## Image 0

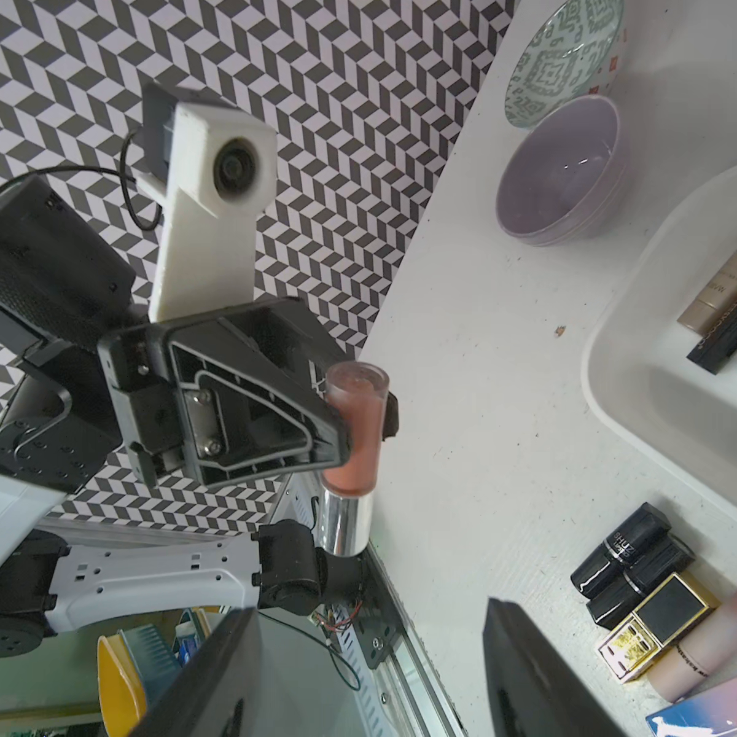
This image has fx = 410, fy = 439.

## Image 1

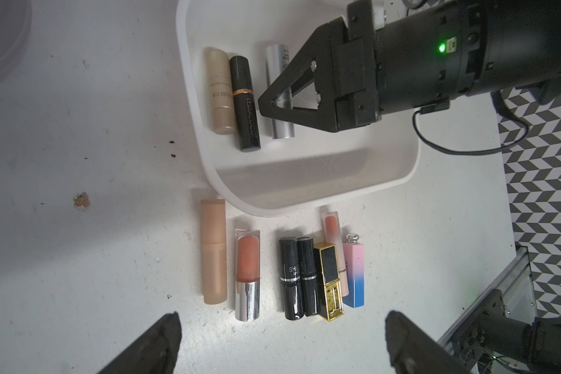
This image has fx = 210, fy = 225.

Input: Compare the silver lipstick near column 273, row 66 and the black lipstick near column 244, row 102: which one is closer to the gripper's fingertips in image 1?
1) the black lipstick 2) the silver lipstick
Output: 1
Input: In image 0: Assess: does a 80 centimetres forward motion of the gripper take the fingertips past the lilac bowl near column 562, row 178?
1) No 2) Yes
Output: 2
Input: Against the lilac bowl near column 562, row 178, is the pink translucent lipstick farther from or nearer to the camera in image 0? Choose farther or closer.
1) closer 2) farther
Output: 1
